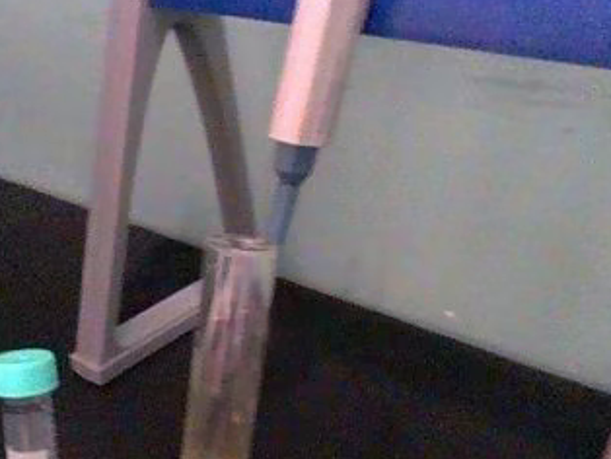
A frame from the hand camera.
- range to the surface at (288, 432): 0.403 m.
- the surface at (397, 302) ↔ the surface at (547, 222) distance: 0.114 m.
- line length the surface at (288, 432) to the surface at (512, 168): 0.192 m.
